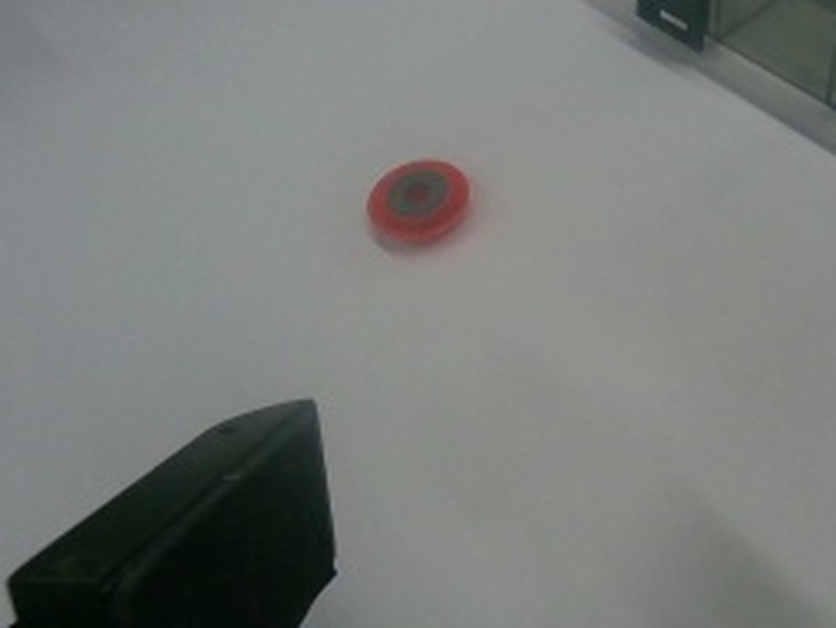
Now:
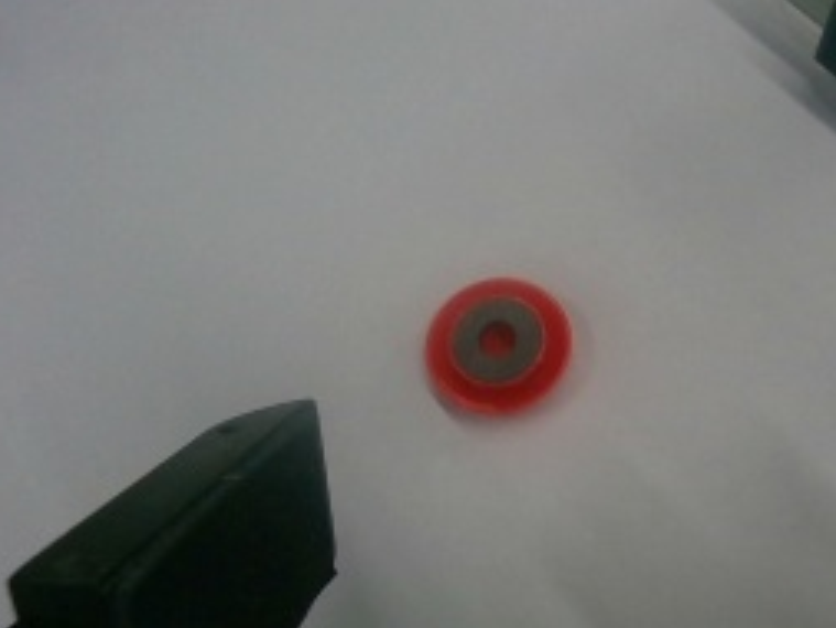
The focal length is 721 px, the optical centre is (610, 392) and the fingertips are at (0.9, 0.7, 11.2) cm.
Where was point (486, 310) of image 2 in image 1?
[409, 177]
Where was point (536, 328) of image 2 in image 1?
[444, 184]
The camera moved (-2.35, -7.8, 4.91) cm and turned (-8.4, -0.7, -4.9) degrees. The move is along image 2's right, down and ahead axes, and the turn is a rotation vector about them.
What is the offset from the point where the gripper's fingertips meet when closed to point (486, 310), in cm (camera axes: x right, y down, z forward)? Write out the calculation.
Match in image 1: (409, 177)
Lens distortion: small
Corrected for the turn = (409, 177) rotated by (8.4, 0.7, 4.9) degrees = (432, 39)
Disparity in y = 39 - 310 = -271 px
Pixels from centre = 39 - 392 = -353 px
Depth = (focal length * move down - pixels from centre * move ahead) / disparity = (721 * (-7.8) - (-353) * 4.91) / (-271) = (-5623.8 - (-1733.23)) / (-271) = -3890.57 / (-271) = 14.4 cm
Right of the camera = (x - centre x) * depth / focal length = (486 - 610) * 14.4 / 721 = -2.5 cm
Down from the camera = (y - centre y) * depth / focal length = (310 - 392) * 14.4 / 721 = -1.6 cm
From the fingertips = (right, down, depth) - fingertips = (-2.5, -1.6, 14.4) - (0.9, 0.7, 11.2) = (-3.4, -2.3, 3.2) cm
Between the fingers? no
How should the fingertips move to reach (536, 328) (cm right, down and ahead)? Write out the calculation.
Match in image 1: (444, 184)
Lens distortion: small
Corrected for the turn = (444, 184) rotated by (8.4, 0.7, 4.9) degrees = (468, 50)
Disparity in y = 50 - 328 = -278 px
Pixels from centre = 50 - 392 = -342 px
Depth = (focal length * move down - pixels from centre * move ahead) / disparity = (721 * (-7.8) - (-342) * 4.91) / (-278) = (-5623.8 - (-1679.22)) / (-278) = -3944.58 / (-278) = 14.2 cm
Right of the camera = (x - centre x) * depth / focal length = (536 - 610) * 14.2 / 721 = -1.5 cm
Down from the camera = (y - centre y) * depth / focal length = (328 - 392) * 14.2 / 721 = -1.3 cm
From the fingertips = (right, down, depth) - fingertips = (-1.5, -1.3, 14.2) - (0.9, 0.7, 11.2) = (-2.4, -2.0, 3.0) cm
Between the fingers? no
